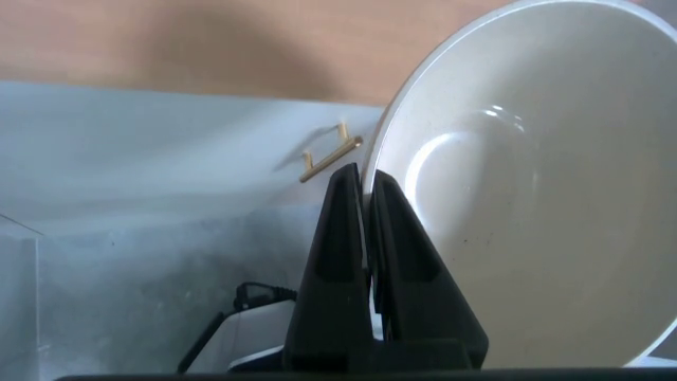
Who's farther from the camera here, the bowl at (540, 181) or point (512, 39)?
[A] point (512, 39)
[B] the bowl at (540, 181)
B
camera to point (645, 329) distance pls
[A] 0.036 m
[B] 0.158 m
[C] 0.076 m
B
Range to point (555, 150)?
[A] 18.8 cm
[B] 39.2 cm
A
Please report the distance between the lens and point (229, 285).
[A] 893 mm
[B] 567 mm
A
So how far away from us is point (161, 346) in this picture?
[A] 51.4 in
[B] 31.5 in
B
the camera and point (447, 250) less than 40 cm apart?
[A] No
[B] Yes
B
